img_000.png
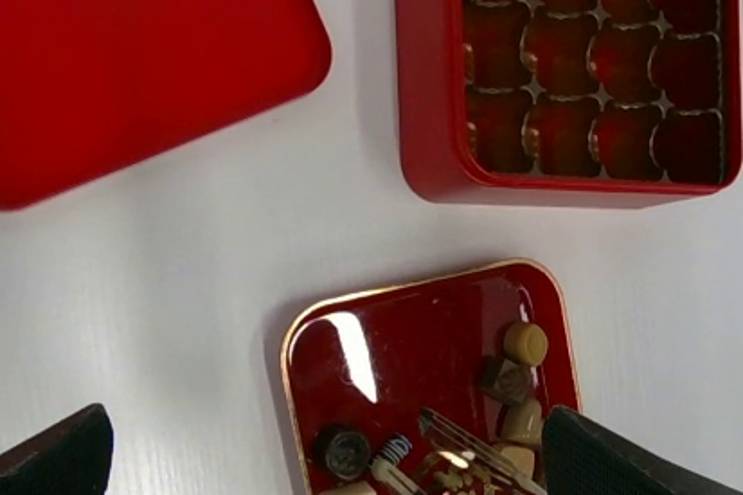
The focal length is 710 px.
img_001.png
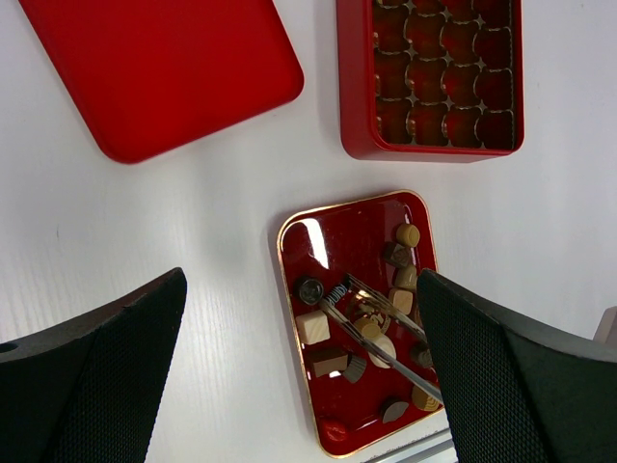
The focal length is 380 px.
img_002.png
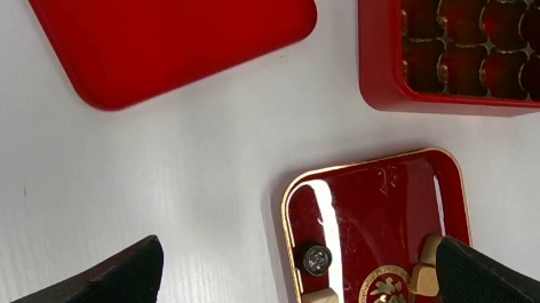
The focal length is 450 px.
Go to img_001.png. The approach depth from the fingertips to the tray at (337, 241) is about 5.9in.
